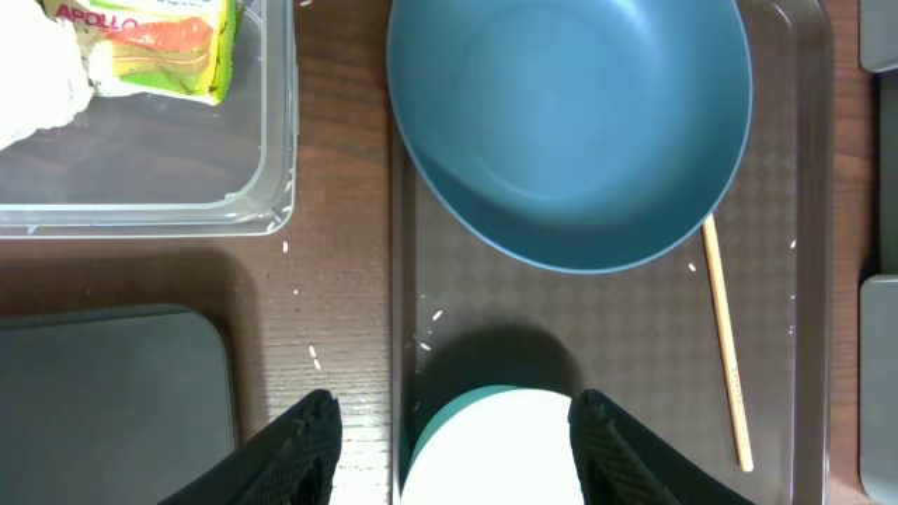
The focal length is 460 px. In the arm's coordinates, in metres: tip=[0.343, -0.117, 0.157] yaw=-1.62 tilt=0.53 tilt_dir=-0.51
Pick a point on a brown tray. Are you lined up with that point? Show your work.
Brown tray: pixel (540, 328)
Spot straight below the gripper: (374, 316)
Gap right in the image ~ 0.100 m
Gap up in the image ~ -0.009 m
Image right, in the arm's axes = (cos(yaw), sin(yaw)) = (cos(-1.62), sin(-1.62)) = (-0.049, -0.999)
Image up, in the arm's axes = (-sin(yaw), cos(yaw)) = (0.999, -0.049)
Move = gap right * image right + gap up * image up = 0.100 * (-0.049, -0.999) + (-0.009) * (0.999, -0.049) = (-0.014, -0.099) m
New position = tip + move = (0.343, -0.117) + (-0.014, -0.099) = (0.329, -0.216) m
Length of the move = sqrt((-0.014)**2 + (-0.099)**2) = 0.100 m
Lined up (within 0.02 m)? 0.100 >= 0.02, so no
